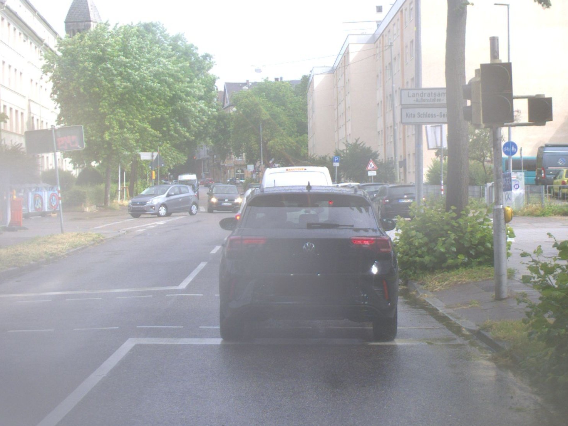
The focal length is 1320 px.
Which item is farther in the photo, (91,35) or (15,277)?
(91,35)

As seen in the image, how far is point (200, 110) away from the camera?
77.0m

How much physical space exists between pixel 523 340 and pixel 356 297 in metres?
1.58

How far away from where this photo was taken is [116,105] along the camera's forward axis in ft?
245

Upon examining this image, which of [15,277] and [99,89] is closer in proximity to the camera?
[15,277]

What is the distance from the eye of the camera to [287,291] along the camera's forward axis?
1196 cm

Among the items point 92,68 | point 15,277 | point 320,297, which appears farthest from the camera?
point 92,68

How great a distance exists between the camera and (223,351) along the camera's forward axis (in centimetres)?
1247

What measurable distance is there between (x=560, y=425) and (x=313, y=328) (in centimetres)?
367

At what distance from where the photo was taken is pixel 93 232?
125 ft

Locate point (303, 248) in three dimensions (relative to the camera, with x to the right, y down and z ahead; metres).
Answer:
(0.18, 0.33, 12.37)

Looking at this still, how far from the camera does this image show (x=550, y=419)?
31.4 ft

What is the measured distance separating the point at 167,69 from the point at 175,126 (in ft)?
13.1

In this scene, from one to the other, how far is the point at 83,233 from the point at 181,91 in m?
39.4

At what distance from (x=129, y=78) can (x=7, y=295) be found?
5579 cm

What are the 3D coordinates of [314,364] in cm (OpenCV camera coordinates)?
(27, 137, 1201)

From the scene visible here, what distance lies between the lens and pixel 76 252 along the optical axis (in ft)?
101

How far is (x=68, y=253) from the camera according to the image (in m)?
30.0

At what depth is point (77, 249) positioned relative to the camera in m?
31.5

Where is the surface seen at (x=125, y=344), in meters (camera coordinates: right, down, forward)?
(-1.55, 1.28, 12.95)

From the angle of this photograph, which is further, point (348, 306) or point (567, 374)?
point (348, 306)

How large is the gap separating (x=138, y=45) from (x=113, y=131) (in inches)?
214

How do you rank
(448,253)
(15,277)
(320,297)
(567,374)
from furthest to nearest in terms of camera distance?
(15,277) → (448,253) → (320,297) → (567,374)
